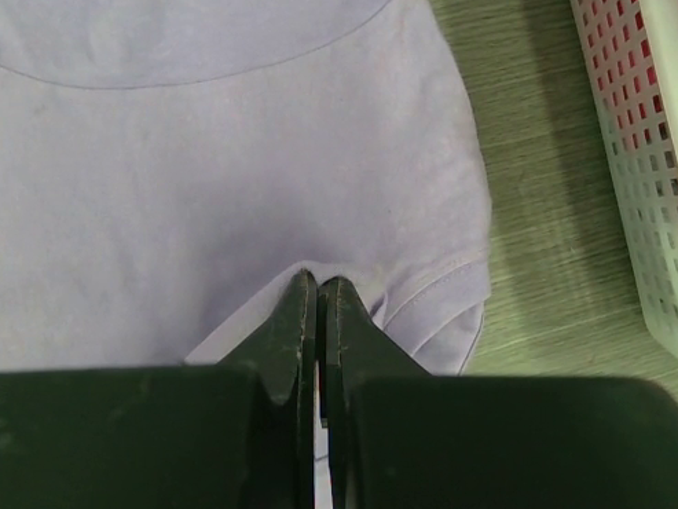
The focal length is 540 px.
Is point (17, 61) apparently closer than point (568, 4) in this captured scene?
Yes

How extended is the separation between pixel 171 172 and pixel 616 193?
0.21 m

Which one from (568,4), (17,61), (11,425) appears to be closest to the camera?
(11,425)

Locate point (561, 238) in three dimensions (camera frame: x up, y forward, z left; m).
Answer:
(0.008, 0.269, -0.111)

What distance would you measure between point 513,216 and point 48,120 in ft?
0.74

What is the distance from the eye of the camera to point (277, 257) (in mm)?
254

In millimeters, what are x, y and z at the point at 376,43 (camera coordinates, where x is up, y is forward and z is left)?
(102, 256, -18)

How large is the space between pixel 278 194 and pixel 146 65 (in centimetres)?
8.6

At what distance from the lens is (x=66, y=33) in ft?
0.80

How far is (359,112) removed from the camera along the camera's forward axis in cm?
25.6

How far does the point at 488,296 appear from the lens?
0.24m

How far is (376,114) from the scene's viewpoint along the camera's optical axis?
257 mm

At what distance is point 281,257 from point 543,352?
0.452 feet

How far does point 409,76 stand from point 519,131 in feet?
0.20

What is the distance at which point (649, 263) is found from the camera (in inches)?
9.41

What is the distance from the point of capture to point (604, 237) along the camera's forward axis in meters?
0.27

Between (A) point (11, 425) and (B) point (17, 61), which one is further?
(B) point (17, 61)

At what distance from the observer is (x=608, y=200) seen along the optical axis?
0.27 meters

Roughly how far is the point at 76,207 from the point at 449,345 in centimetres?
18.1

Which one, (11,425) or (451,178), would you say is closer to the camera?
(11,425)

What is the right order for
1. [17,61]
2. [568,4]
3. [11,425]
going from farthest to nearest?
[568,4] > [17,61] > [11,425]

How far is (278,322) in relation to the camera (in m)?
0.11

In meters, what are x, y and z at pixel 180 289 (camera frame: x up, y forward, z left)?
(-0.016, 0.250, 0.073)
